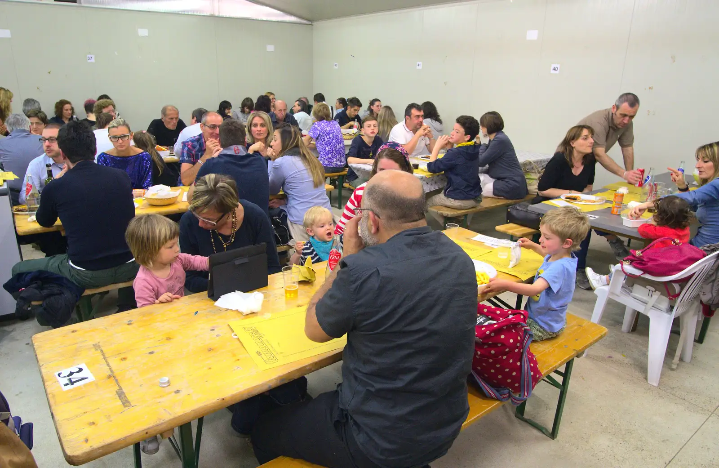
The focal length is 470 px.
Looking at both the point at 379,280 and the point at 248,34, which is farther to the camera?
the point at 248,34

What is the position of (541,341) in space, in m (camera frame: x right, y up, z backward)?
(0.97, -0.58, -2.49)

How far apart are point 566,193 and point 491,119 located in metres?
1.19

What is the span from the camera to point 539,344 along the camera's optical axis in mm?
2475

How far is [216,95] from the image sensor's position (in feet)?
34.4

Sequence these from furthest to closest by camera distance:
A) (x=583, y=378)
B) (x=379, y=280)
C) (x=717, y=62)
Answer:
(x=717, y=62)
(x=583, y=378)
(x=379, y=280)

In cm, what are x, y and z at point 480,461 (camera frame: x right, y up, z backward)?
(62, -116, -238)

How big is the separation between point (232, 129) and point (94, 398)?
277cm

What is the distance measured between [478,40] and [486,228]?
367cm

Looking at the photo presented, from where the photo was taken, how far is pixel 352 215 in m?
2.88

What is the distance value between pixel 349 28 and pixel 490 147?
6447mm

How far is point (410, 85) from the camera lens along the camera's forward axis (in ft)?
30.5

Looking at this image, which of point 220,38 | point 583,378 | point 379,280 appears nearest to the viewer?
point 379,280

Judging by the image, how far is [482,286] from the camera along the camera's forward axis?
2.29 m

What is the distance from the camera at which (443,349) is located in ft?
4.98

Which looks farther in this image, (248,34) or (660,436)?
(248,34)

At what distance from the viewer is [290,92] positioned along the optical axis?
11.6 m

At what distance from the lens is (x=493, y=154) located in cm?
537

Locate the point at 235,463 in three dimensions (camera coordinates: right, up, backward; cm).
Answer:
(-62, -114, -232)

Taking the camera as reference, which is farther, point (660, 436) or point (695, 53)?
point (695, 53)

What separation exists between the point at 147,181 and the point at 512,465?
12.5ft

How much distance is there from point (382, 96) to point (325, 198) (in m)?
6.27

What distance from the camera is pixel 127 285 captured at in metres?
3.23
